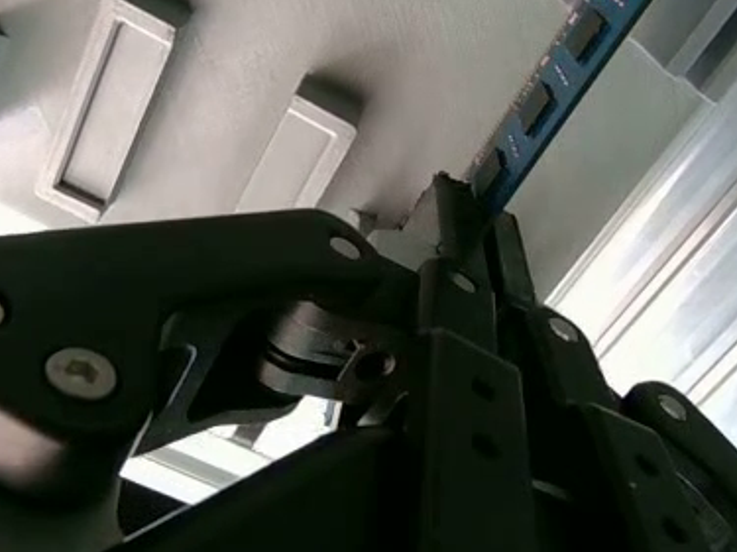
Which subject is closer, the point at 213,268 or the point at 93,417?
the point at 93,417

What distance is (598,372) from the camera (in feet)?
0.403

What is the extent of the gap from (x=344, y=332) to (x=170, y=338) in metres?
0.028

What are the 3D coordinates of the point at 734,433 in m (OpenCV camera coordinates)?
(0.122, 0.053, 0.253)

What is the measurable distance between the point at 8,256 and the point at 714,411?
22.7 cm

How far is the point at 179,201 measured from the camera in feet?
0.709

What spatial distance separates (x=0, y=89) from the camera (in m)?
0.203

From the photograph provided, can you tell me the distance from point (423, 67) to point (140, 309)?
4.89 inches

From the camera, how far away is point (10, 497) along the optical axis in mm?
74

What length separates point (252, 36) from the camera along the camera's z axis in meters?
0.191

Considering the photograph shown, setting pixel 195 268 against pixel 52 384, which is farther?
pixel 195 268

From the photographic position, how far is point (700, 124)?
200 millimetres

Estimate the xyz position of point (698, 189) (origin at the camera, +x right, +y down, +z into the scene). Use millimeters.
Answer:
(91, -24, 210)

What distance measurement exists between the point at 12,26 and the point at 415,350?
149 mm

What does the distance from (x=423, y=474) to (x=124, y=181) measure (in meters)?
0.160

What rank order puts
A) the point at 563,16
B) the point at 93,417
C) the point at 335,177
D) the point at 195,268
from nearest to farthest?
the point at 93,417
the point at 195,268
the point at 563,16
the point at 335,177

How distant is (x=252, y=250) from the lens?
0.352ft

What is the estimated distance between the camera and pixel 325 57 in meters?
0.193

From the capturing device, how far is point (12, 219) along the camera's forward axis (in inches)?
9.04

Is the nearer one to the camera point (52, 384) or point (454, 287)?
point (52, 384)

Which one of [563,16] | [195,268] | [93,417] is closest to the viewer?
[93,417]

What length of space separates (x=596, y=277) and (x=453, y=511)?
164 mm

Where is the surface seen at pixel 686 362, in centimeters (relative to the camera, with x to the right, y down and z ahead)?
(10.0, 2.7, 24.0)
